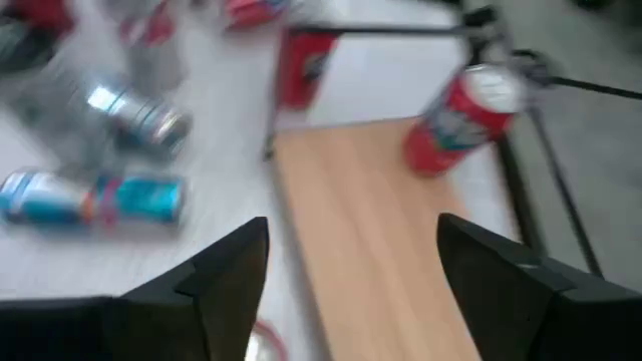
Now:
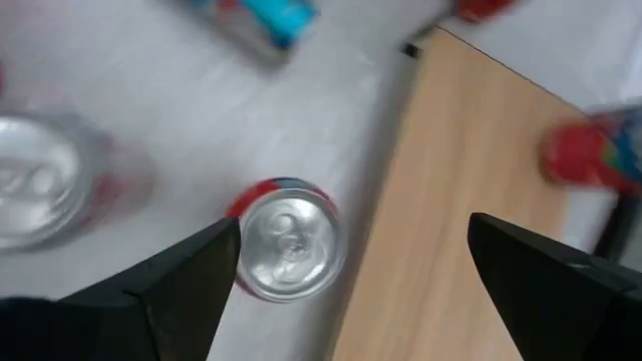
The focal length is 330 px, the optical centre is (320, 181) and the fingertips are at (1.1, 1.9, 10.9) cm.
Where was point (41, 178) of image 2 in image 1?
out of view
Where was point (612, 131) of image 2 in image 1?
[430, 126]
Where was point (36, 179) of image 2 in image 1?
out of view
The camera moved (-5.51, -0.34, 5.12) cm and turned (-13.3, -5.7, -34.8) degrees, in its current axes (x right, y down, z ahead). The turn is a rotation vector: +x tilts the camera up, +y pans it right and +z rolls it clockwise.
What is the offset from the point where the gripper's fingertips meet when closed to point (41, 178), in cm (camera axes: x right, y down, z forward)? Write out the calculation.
Match in image 1: out of view, so can't triangulate
Depth by eye: about 12.6 cm
Right of the camera = (x - centre x) * depth / focal length = (41 - 320) * 12.6 / 330 = -10.7 cm
Down from the camera = (y - centre y) * depth / focal length = (178 - 181) * 12.6 / 330 = -0.1 cm
From the fingertips = (right, down, depth) - fingertips = (-10.7, -0.1, 12.6) - (1.1, 1.9, 10.9) = (-11.8, -2.0, 1.7) cm
Between the fingers? no
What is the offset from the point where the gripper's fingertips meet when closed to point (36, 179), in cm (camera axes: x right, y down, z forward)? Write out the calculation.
Match in image 1: out of view, so can't triangulate
Depth by eye: about 12.6 cm
Right of the camera: about -11.0 cm
Down from the camera: about 0.0 cm
From the fingertips = (right, down, depth) - fingertips = (-11.0, 0.0, 12.6) - (1.1, 1.9, 10.9) = (-12.1, -1.9, 1.7) cm
Between the fingers? no
